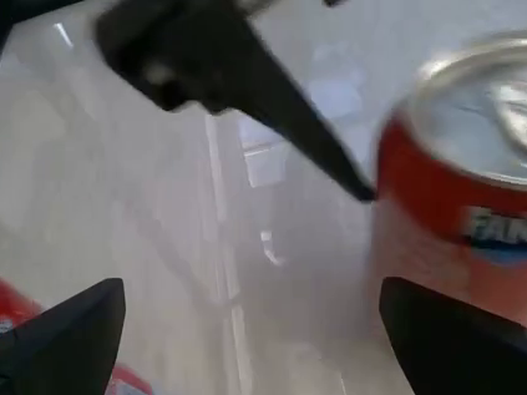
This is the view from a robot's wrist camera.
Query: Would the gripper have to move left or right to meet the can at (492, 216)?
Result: Right.
